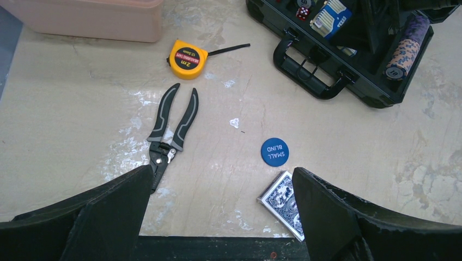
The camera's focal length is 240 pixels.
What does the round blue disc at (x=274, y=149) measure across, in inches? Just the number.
1.9
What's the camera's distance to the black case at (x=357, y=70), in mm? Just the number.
402
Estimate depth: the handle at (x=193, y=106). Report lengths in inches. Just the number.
14.8
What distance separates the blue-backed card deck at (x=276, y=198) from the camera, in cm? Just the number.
36.5
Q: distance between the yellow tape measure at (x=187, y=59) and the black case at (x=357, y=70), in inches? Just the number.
11.4
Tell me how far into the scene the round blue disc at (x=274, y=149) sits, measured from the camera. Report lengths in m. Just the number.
0.397
